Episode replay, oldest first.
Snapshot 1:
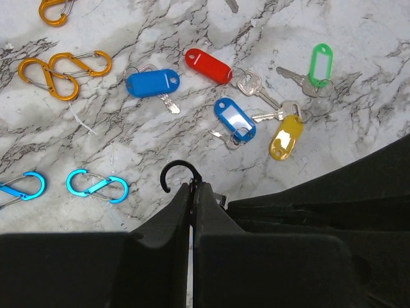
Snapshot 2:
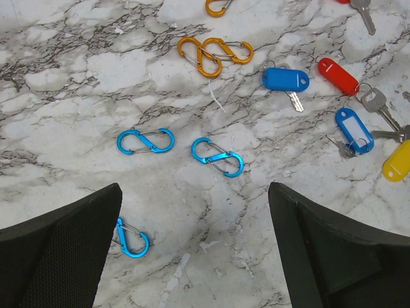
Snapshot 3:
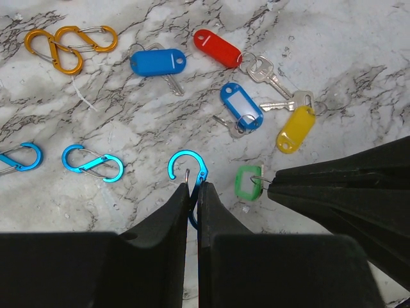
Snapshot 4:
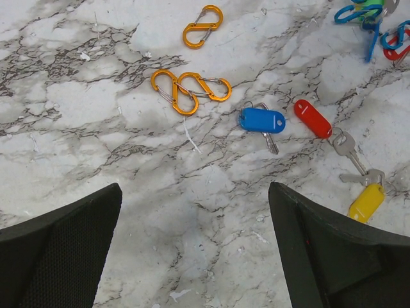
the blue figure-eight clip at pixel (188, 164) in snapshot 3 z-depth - 222 mm.
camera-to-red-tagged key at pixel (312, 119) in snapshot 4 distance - 251 mm.
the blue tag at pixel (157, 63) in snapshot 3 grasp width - 23 mm.
